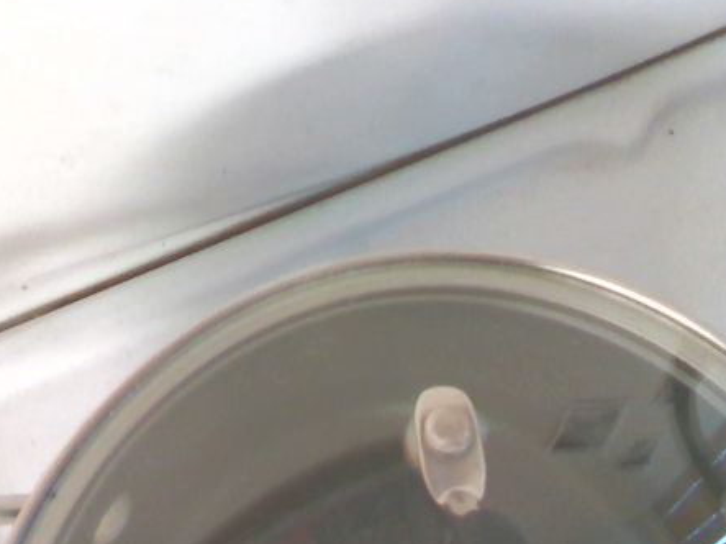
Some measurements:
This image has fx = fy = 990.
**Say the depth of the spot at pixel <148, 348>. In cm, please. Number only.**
28.4

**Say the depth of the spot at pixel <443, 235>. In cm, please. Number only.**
30.4

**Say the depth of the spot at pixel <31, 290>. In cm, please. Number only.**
27.3

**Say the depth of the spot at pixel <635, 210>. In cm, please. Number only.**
31.3

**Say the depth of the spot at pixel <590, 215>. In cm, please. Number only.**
31.1

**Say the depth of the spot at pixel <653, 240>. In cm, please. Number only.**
31.1

